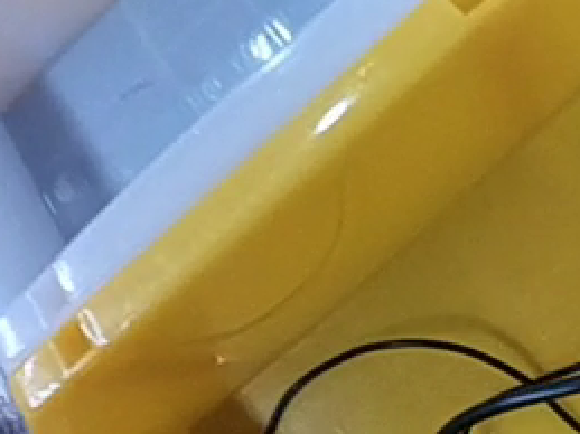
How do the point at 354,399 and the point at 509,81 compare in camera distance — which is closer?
the point at 509,81

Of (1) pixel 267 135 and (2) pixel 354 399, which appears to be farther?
(2) pixel 354 399

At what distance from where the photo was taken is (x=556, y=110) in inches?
7.02

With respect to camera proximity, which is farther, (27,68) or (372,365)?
(27,68)

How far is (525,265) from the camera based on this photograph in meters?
0.177

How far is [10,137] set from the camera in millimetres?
242

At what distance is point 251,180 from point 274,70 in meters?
0.018

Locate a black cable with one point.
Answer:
[393, 345]

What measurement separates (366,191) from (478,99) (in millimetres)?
27

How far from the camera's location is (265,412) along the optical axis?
0.196 m

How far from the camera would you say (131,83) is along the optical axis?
0.228 m

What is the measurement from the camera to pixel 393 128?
4.94 inches

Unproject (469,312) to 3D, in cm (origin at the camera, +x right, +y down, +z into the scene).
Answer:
(4.3, 2.3, 18.1)

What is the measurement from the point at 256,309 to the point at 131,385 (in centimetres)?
3.0

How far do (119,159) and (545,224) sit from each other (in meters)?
0.123

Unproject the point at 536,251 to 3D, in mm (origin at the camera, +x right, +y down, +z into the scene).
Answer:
(58, 9, 177)

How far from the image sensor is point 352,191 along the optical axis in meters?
0.137

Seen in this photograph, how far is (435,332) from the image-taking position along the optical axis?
0.183 metres
